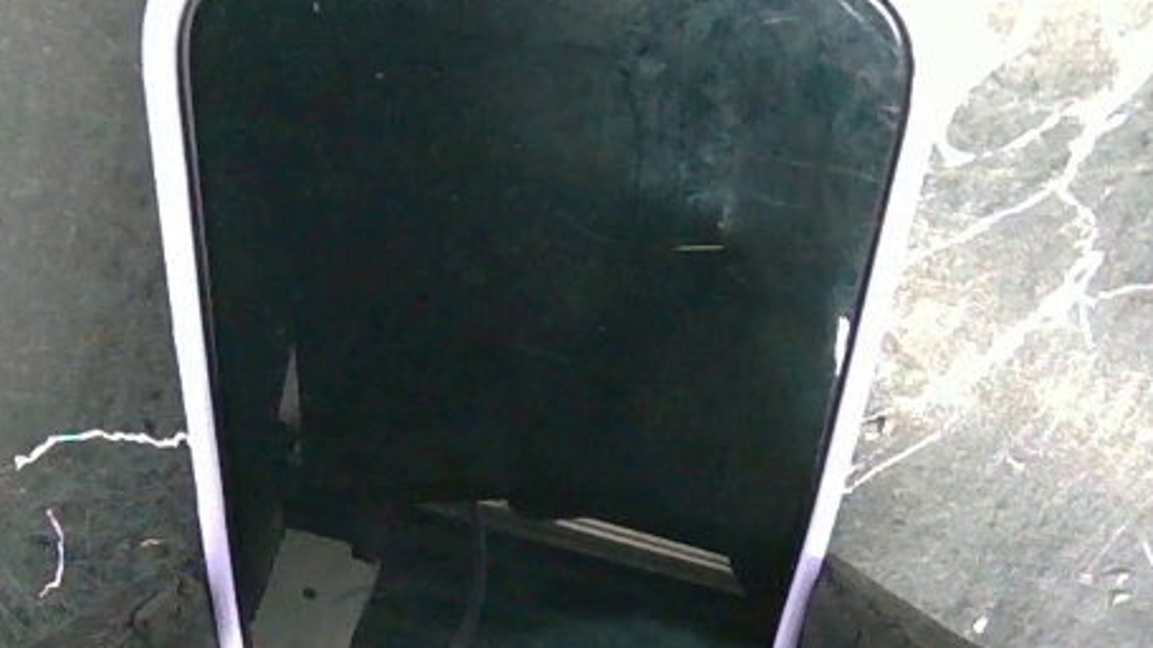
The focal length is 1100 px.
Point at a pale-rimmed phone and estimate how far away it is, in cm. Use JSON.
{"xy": [529, 117], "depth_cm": 10.8}
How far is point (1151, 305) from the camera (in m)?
0.128
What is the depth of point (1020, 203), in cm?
12.1
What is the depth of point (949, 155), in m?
0.118
